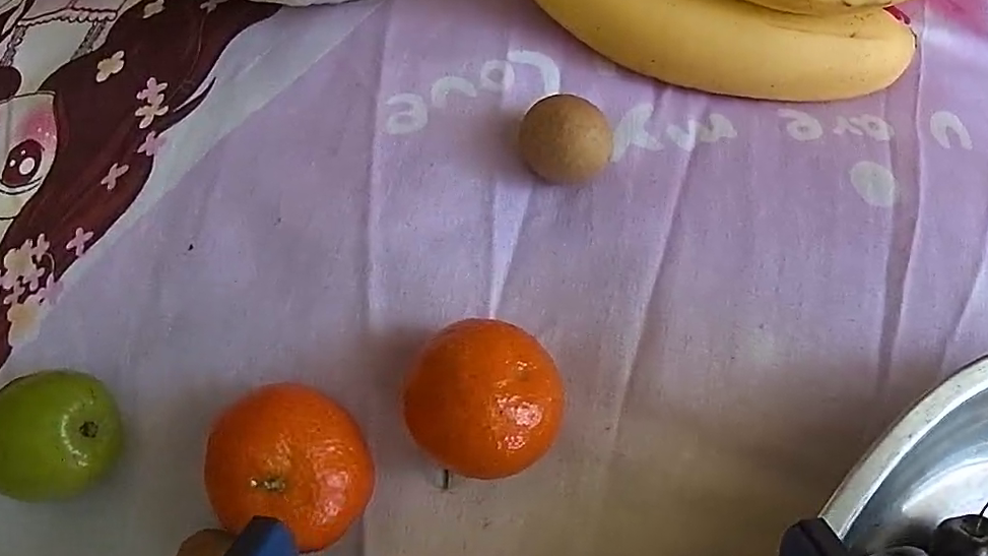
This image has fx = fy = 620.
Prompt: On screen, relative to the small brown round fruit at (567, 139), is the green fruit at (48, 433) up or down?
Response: down

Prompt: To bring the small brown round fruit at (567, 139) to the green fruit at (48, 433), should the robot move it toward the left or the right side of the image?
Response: left

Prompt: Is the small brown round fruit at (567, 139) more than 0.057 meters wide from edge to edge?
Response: no

